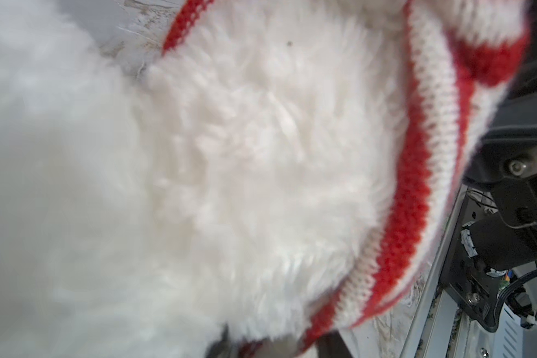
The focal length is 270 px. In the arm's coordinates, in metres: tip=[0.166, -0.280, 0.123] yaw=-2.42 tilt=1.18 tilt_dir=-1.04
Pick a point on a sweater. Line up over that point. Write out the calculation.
Sweater: pixel (421, 177)
Going straight down, the gripper lands at: (275, 340)
Offset right in the image ≈ 0.002 m
Offset up in the image ≈ 0.017 m
Image right, in the arm's axes = (cos(yaw), sin(yaw)) = (cos(-2.42), sin(-2.42)) = (-0.751, -0.661)
Image up, in the arm's axes = (-sin(yaw), cos(yaw)) = (0.661, -0.751)
Move = offset right * image right + offset up * image up = 0.002 * (-0.751, -0.661) + 0.017 * (0.661, -0.751) = (0.010, -0.014) m
Goal = tip + move = (0.166, -0.280) + (0.010, -0.014) = (0.176, -0.294) m
Distance to move = sqrt(0.010^2 + (-0.014)^2) = 0.017 m
Lined up to begin with (within 0.02 m)? 0.017 < 0.02, so yes
